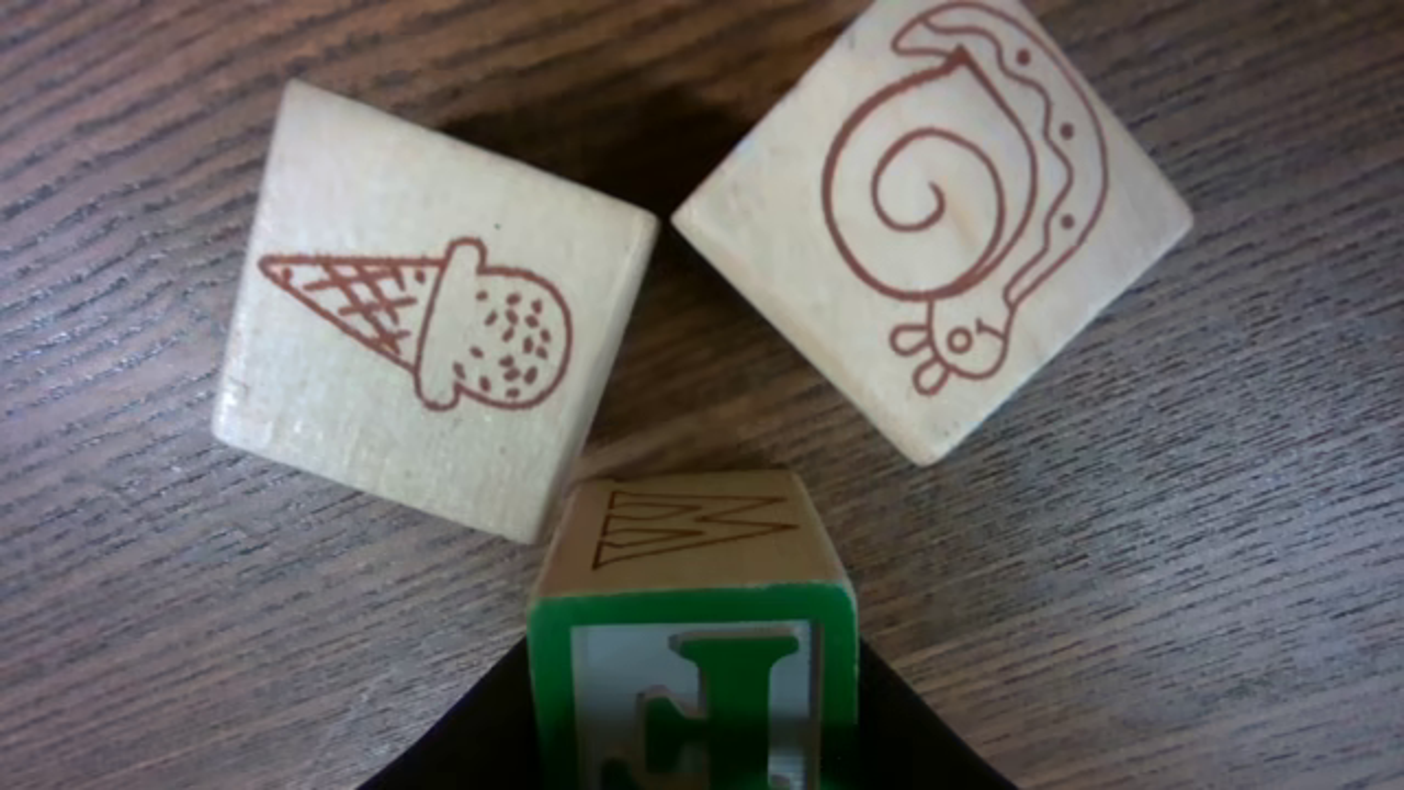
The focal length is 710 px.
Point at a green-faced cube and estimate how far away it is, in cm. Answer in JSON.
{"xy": [694, 613], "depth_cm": 6.4}
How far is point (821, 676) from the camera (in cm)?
6.5
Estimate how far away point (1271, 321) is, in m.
0.088
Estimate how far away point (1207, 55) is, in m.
0.081
